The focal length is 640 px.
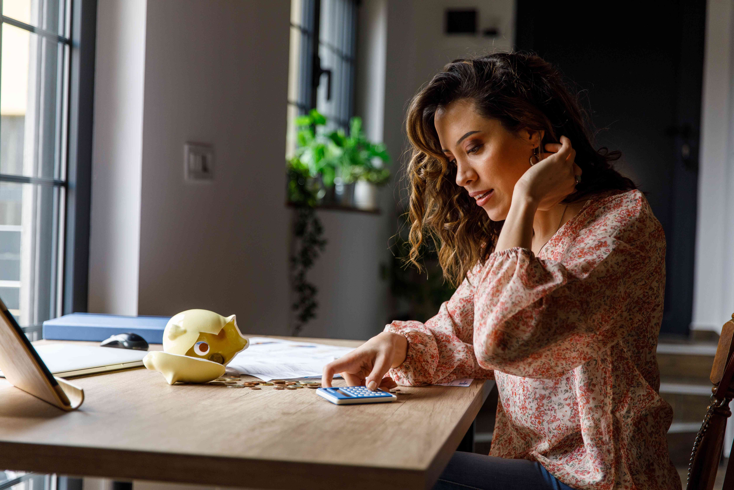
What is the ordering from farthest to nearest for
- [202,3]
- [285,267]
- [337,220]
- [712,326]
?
[712,326]
[337,220]
[285,267]
[202,3]

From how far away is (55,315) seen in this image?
65.7 inches

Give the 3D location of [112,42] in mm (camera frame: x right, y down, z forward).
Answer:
(-688, -545, 1725)

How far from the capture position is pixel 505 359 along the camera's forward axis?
859 millimetres

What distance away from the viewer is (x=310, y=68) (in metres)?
3.42

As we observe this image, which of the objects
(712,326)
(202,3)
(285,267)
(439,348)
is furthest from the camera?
(712,326)

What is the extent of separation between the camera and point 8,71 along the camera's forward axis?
5.00ft

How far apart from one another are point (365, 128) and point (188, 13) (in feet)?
7.54

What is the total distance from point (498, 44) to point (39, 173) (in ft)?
11.8

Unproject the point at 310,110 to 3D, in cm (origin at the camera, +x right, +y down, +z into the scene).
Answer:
(-31, -72, 342)

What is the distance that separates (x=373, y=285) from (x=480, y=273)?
113 inches

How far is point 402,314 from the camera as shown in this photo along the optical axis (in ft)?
14.9

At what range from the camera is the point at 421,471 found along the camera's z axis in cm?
59

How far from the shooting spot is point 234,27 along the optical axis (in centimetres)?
213

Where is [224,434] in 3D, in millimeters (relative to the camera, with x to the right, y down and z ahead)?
(-153, 204, 687)

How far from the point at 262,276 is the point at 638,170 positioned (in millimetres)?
2776

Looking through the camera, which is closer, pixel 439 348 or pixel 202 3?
pixel 439 348

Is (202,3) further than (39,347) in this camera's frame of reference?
Yes

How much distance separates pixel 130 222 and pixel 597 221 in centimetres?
123

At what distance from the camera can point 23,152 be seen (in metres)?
1.58

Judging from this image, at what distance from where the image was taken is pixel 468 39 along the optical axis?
468cm

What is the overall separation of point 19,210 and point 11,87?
0.97ft

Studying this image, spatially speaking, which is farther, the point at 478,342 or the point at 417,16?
the point at 417,16
